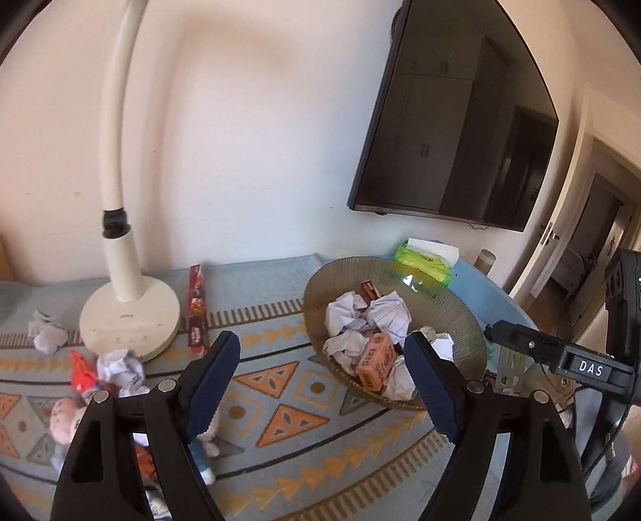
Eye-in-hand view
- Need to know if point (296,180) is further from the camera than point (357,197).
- yep
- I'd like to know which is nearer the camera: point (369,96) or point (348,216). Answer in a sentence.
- It's point (369,96).
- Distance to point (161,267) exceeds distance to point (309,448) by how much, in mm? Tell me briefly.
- 149 mm.
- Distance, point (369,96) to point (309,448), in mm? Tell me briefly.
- Roughly 496 mm.
